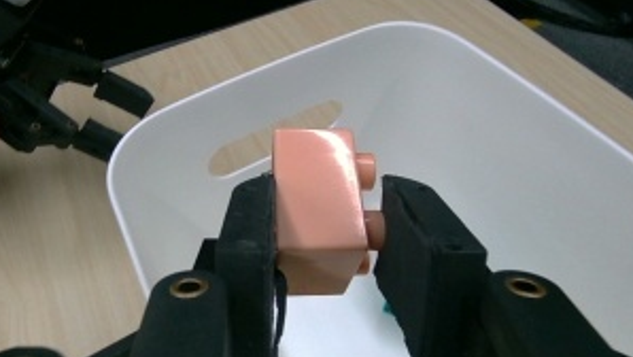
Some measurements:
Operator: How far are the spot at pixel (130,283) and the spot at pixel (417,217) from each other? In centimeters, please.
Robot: Roughly 27.2 centimetres.
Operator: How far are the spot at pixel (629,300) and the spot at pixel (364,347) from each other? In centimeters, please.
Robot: Roughly 13.9 centimetres.
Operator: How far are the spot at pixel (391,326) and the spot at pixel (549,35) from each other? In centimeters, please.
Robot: Roughly 149.6 centimetres.
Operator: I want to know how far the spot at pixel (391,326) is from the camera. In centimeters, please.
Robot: Roughly 28.9 centimetres.
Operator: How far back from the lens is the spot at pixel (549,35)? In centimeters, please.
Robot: Roughly 150.2 centimetres.
